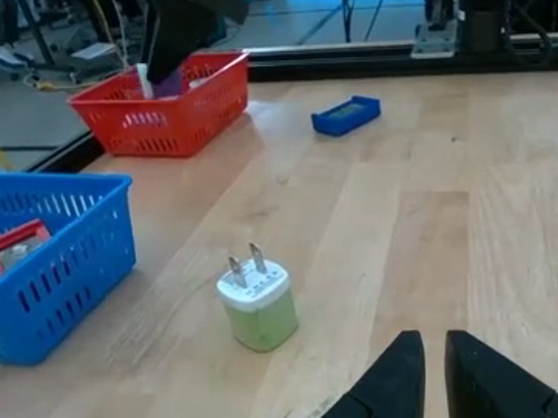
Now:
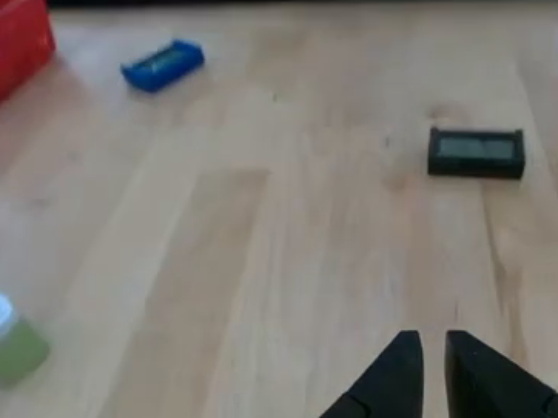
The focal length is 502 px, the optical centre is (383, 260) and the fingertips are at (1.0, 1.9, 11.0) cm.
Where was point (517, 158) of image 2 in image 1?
out of view
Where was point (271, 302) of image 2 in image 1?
[505, 294]
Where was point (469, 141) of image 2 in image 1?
out of view
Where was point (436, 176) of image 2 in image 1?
out of view
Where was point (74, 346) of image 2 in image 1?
[323, 322]
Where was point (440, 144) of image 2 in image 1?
out of view
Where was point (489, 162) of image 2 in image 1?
out of view
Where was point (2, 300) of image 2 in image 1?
[277, 266]
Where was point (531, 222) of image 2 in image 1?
out of view
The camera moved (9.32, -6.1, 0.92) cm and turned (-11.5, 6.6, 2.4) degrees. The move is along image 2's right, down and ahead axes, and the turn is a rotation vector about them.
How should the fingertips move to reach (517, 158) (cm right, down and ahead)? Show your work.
Same point in image 1: out of view, so can't triangulate
Estimated depth ≈ 31.5 cm
Right of the camera = (x - centre x) * depth / focal length = (517 - 383) * 31.5 / 502 = 8.4 cm
Down from the camera = (y - centre y) * depth / focal length = (158 - 260) * 31.5 / 502 = -6.4 cm
Offset = (right, down, depth) - fingertips = (8.4, -6.4, 31.5) - (1.0, 1.9, 11.0) = (7.4, -8.3, 20.5) cm
Between the fingers? no
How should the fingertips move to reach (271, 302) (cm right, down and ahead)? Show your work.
Same point in image 1: (505, 294)
Lens distortion: small
Corrected for the turn = (505, 294) rotated by (11.5, -6.6, -2.4) degrees = (445, 189)
Disparity in x = 445 - 271 = 174 px
Pixels from centre = 445 - 383 = 62 px
Depth = (focal length * move right - pixels from centre * move ahead) / disparity = (502 * 9.32 - 62 * 0.92) / 174 = (4678.64 - 57.04) / 174 = 4621.6 / 174 = 26.6 cm
Right of the camera = (x - centre x) * depth / focal length = (271 - 383) * 26.6 / 502 = -5.9 cm
Down from the camera = (y - centre y) * depth / focal length = (302 - 260) * 26.6 / 502 = 2.2 cm
Offset = (right, down, depth) - fingertips = (-5.9, 2.2, 26.6) - (1.0, 1.9, 11.0) = (-6.9, 0.3, 15.6) cm
Between the fingers? no
